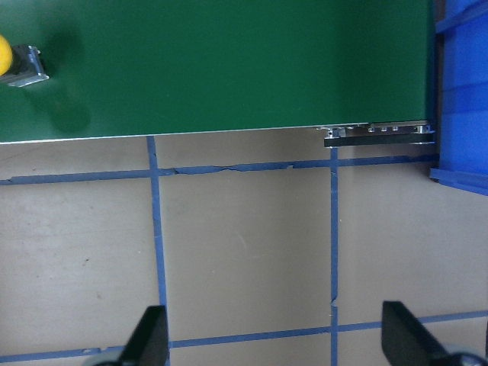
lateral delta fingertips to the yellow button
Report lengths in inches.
Left: 8.9 inches
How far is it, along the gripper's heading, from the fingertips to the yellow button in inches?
6.8 inches
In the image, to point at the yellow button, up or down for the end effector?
Up
